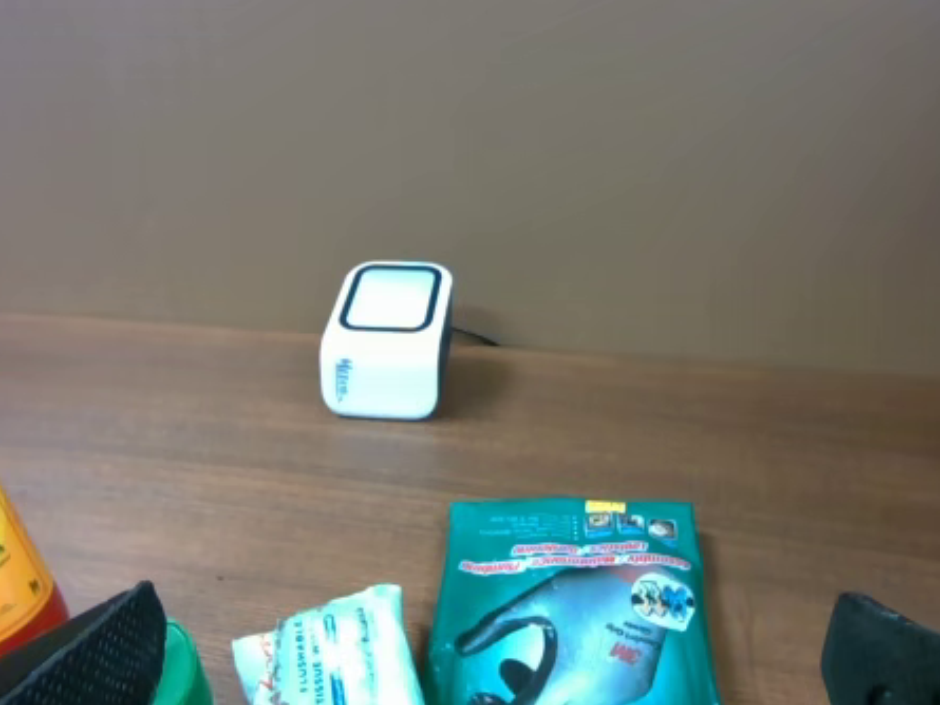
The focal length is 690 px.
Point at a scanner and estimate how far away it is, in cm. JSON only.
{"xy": [389, 338], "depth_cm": 50.6}
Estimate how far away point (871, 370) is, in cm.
59.8
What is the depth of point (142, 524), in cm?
40.5
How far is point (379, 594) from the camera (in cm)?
30.4
